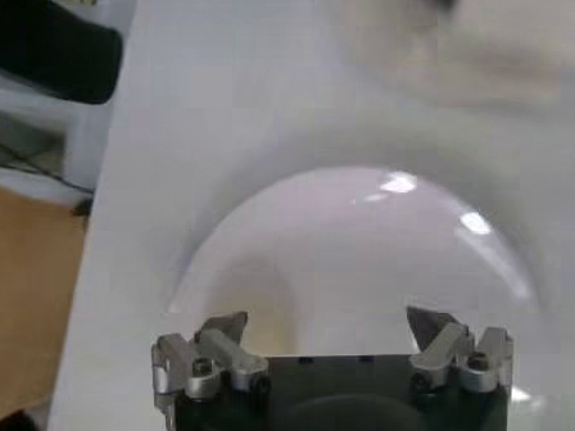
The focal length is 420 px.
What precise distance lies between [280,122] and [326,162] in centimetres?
5.5

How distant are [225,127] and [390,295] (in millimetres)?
210

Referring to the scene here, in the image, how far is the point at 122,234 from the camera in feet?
1.27

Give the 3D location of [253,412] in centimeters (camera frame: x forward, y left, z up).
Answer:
(13.6, 1.1, -6.4)

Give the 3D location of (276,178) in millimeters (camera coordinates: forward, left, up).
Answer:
(381, 9, 32)

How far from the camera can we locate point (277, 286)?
14.40 inches

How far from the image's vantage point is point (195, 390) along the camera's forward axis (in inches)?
5.53

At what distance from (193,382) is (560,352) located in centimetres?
34.9

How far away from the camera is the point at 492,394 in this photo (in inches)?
5.49

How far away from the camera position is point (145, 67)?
0.40m

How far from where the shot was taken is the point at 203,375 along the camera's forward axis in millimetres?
147

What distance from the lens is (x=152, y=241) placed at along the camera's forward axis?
38.4 centimetres

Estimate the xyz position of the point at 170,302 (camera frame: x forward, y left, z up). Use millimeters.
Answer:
(378, 103, -76)

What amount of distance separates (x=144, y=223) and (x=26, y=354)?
41.85 inches

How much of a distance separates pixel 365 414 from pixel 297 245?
0.787 feet

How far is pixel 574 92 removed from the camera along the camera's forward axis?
37.1cm

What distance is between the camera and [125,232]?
38.6cm

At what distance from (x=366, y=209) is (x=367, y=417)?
0.25m
